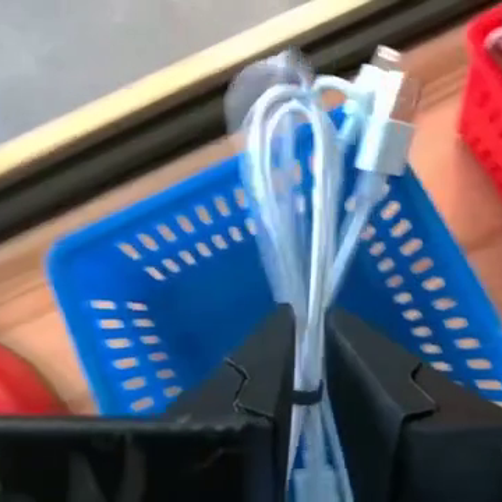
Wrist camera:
Input: Is the blue basket at (159, 276) to the left of the fingers?
A) Yes
B) No
Output: A)
Input: If the gripper were moved 80mm forward, would its fingertips stop short of the blue basket at (159, 276)?
A) No
B) Yes
Output: A)
